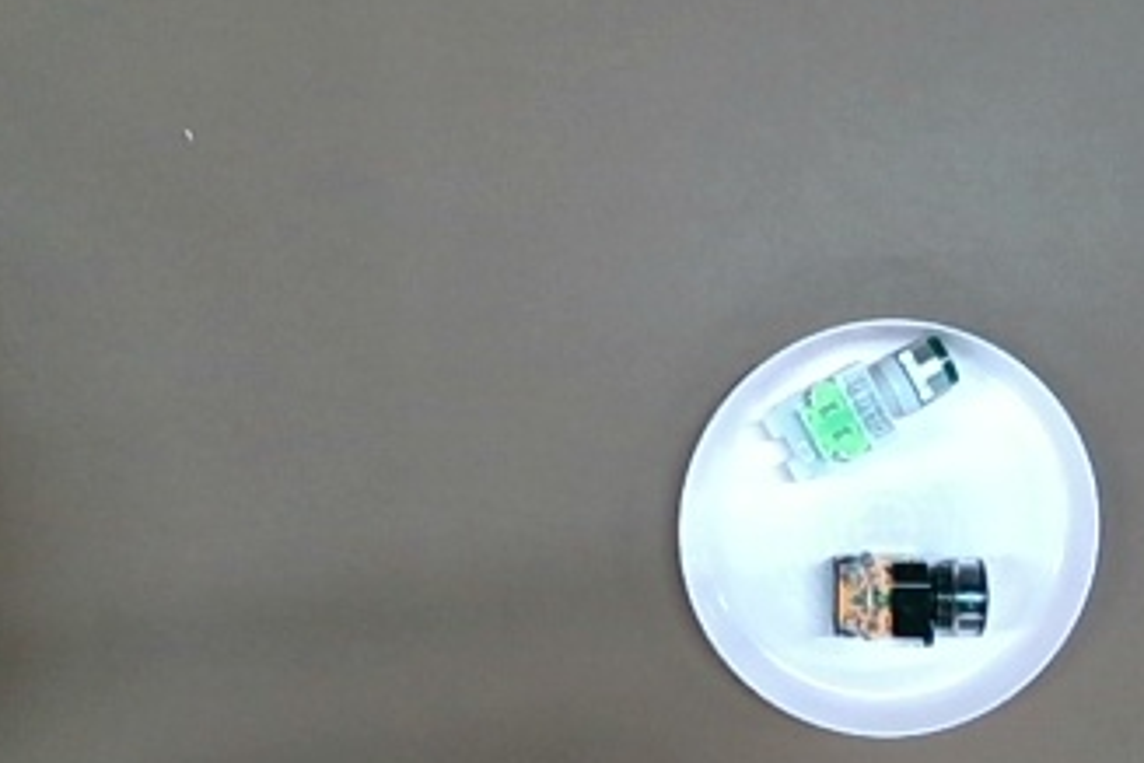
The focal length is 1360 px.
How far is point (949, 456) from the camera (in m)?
0.605
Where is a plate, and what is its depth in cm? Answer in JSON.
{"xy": [988, 474], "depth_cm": 60.5}
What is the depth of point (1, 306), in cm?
60.1
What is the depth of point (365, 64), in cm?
58.8
